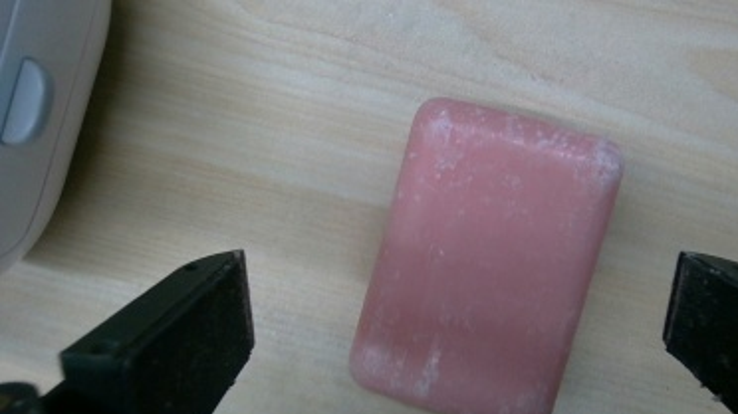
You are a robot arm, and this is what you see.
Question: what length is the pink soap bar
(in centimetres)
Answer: 7.4

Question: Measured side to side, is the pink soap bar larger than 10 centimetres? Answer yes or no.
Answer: No

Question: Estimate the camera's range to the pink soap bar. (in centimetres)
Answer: 10.2

